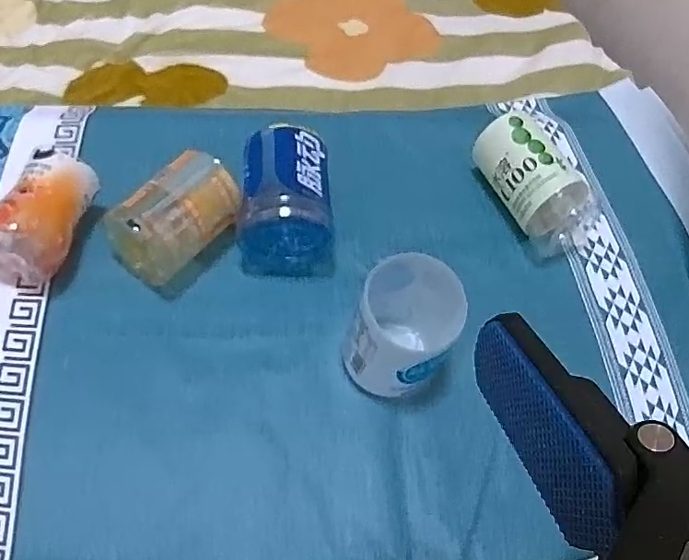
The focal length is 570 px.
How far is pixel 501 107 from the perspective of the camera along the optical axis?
562 millimetres

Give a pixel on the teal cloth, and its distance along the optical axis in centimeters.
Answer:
[243, 461], 32.2 centimeters

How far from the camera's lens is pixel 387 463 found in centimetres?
33.6

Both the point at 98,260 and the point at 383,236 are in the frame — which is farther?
the point at 383,236

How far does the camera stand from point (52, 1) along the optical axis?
828 mm

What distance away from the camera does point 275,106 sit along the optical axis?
759mm

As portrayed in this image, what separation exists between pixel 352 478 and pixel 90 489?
0.152m

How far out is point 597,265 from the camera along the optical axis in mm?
443

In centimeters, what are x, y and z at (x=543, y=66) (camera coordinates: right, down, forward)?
(34.0, -33.0, 85.3)

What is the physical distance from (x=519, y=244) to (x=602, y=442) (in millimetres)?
377

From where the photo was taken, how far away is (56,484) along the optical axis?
0.950 ft

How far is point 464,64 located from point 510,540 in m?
0.746

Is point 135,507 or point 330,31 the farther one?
point 330,31

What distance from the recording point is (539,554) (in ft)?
1.026

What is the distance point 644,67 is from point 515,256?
2.810 feet

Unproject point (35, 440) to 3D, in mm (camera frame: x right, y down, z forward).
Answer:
(-179, 107, 301)

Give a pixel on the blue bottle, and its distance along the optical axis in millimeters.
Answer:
(287, 192), 356 millimeters

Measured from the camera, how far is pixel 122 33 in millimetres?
801
